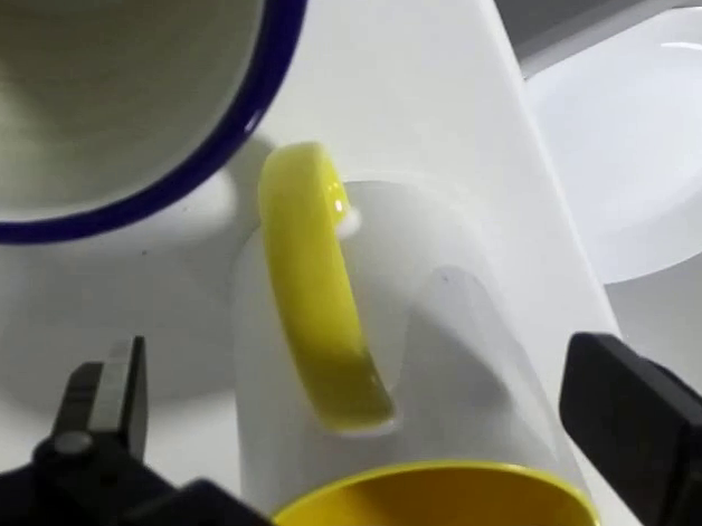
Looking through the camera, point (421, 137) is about 22.3cm away.
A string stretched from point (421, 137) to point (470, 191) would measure 2.6cm.
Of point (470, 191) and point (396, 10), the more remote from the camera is point (470, 191).
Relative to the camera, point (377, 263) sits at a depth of 20.6cm.
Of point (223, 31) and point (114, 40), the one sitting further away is point (114, 40).
